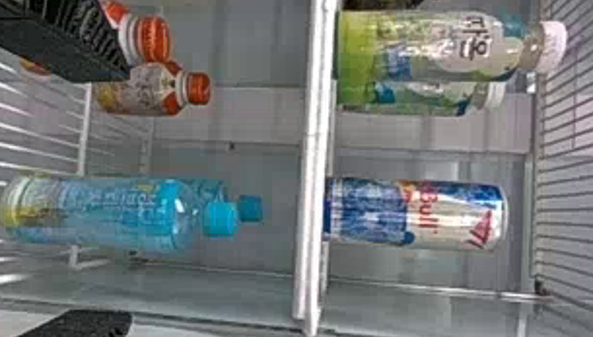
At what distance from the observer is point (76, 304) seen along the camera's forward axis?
1.131ft

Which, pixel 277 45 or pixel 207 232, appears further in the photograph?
pixel 277 45

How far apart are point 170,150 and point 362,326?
427 millimetres

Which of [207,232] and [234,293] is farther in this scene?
[234,293]

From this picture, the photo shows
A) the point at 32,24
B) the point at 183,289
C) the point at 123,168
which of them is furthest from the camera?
the point at 123,168

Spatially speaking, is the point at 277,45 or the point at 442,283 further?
the point at 277,45

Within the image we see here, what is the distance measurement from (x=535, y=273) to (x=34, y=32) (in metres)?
0.607

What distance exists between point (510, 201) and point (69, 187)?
1.807ft

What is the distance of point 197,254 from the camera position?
0.624 metres

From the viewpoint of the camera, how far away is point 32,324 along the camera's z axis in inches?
11.74

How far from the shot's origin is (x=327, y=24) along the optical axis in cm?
28.9

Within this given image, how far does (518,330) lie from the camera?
1.180 feet

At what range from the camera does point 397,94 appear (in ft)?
1.495

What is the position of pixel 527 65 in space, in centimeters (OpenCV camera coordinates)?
(18.0, -8.0, 33.9)

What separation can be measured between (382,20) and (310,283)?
0.693ft

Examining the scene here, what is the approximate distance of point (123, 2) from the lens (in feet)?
1.692

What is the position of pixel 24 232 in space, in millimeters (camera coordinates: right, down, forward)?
(-242, 57, 362)

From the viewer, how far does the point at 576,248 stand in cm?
52.9

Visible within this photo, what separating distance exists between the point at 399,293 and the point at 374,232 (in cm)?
26.4

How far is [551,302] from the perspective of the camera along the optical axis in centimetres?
51.8

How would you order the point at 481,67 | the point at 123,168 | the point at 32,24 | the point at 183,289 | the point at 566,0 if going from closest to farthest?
the point at 32,24 < the point at 481,67 < the point at 183,289 < the point at 566,0 < the point at 123,168

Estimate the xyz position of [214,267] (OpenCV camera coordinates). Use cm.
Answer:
(-12.0, 14.5, 60.6)

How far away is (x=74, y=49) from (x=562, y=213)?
58.6 cm
